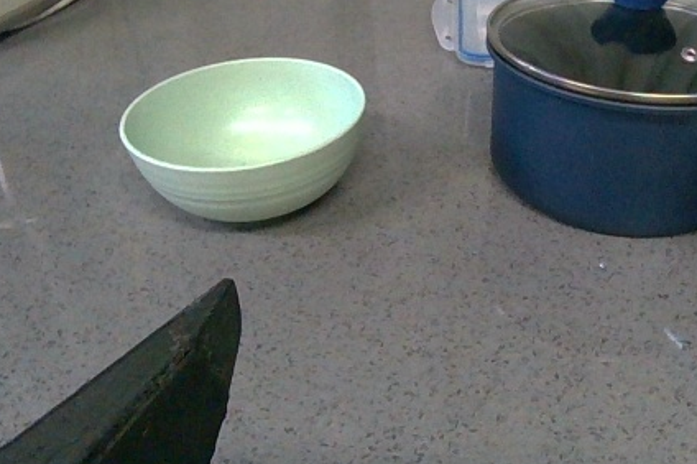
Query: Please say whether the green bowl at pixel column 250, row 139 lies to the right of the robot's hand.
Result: No.
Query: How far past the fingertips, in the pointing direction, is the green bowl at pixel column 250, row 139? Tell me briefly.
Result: 0.30 m or so.
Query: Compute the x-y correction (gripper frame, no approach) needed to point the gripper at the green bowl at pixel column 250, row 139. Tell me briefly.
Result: Shift 0.13 m left and 0.14 m down.
